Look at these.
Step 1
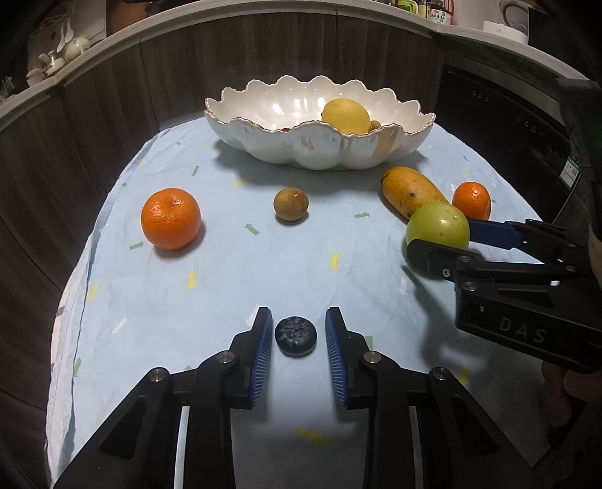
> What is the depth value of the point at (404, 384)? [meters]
0.060
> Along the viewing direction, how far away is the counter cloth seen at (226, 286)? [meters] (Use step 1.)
0.140
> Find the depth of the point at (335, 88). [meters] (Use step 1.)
0.318
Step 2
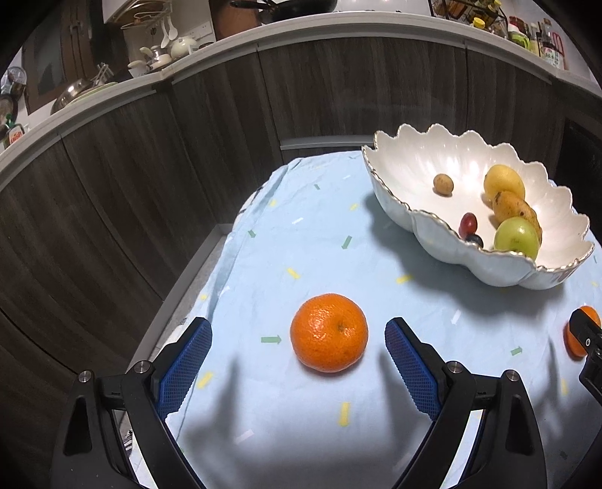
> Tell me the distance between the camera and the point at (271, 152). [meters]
0.706
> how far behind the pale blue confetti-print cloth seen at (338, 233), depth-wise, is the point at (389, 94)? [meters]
0.259
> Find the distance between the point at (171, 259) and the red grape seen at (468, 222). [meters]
0.858
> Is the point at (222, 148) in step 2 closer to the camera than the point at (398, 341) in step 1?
no
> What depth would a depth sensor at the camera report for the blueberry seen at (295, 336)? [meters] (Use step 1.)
0.110
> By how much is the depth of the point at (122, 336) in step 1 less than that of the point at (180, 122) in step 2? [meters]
0.555
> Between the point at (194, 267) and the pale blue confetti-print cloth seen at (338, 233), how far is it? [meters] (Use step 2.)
0.819
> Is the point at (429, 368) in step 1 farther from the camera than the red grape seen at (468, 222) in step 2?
no
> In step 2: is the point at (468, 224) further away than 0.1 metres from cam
yes
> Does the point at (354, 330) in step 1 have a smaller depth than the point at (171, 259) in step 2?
yes
